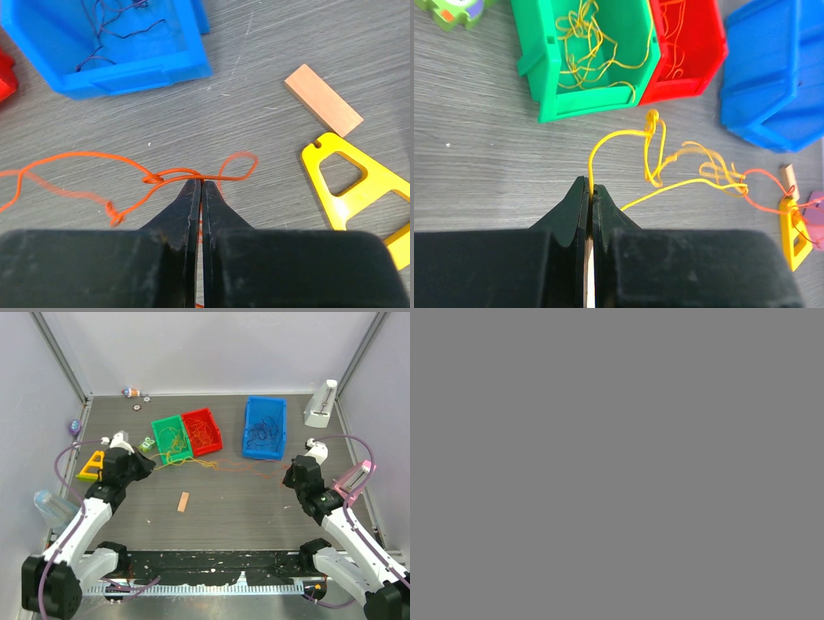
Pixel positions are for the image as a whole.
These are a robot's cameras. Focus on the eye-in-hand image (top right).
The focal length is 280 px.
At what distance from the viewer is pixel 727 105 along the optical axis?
0.455 meters

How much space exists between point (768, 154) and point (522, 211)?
48.2cm

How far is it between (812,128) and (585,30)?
40.1 centimetres

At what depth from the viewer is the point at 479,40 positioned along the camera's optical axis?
0.813 ft

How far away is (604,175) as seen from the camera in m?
0.322

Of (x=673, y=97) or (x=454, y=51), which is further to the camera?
(x=673, y=97)

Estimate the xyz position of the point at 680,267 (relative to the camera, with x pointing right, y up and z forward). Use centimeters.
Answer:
(0.7, -1.3, 3.2)

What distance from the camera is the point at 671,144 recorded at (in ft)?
1.293

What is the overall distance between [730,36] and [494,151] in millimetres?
437

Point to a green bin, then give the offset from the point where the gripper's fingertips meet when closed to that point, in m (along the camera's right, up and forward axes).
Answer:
(581, 109), offset (-0.022, 0.063, 0.123)

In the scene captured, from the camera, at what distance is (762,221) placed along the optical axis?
0.526 meters

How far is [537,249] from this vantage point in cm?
3.3

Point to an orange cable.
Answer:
[767, 175]

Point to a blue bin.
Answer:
[772, 97]

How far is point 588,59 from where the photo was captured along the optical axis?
1.023 ft

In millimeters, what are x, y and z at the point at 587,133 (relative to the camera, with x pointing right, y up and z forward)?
(-36, 23, 312)

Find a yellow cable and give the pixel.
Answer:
[652, 122]

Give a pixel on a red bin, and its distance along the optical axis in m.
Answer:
(683, 86), 0.352 m

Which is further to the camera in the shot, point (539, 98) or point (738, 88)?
point (738, 88)

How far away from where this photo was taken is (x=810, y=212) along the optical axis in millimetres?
621

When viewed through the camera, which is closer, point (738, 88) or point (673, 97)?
point (673, 97)

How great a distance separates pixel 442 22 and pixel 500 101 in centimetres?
7.9
